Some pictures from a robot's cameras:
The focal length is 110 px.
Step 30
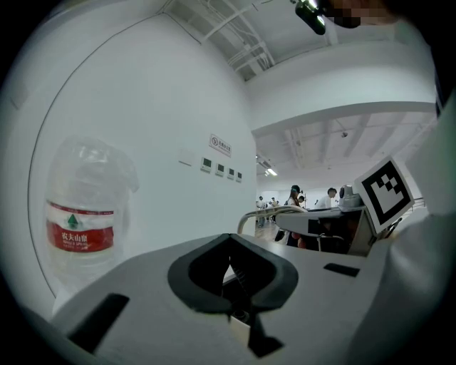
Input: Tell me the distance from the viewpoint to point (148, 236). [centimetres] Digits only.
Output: 40.5
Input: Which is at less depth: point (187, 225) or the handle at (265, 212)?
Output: handle at (265, 212)
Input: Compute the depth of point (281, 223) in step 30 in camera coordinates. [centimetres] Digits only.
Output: 15.1
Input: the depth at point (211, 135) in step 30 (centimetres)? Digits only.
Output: 78.3
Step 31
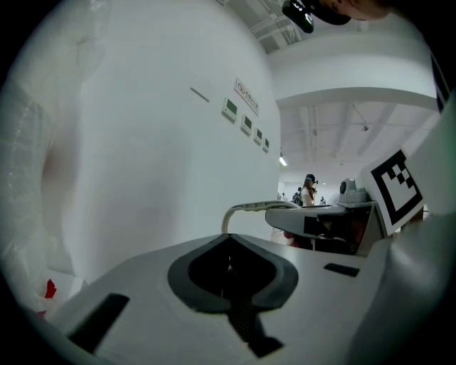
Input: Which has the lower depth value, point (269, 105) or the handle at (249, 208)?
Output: handle at (249, 208)
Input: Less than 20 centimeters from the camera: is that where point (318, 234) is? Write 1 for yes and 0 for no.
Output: 1
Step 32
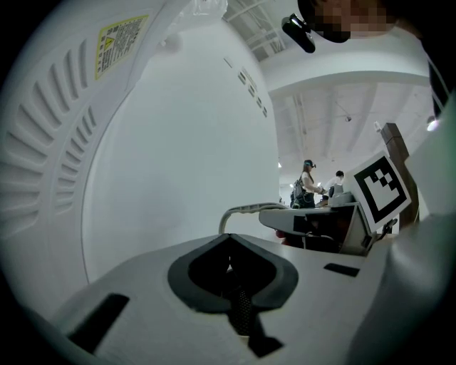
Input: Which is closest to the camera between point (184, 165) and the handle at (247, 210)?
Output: handle at (247, 210)
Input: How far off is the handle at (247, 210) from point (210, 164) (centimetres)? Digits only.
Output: 19.6
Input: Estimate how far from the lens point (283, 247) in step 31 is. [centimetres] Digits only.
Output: 7.7
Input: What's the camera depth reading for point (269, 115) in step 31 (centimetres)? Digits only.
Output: 79.8
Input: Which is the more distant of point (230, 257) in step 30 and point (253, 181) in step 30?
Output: point (253, 181) in step 30
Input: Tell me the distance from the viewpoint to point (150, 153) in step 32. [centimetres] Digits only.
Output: 19.6
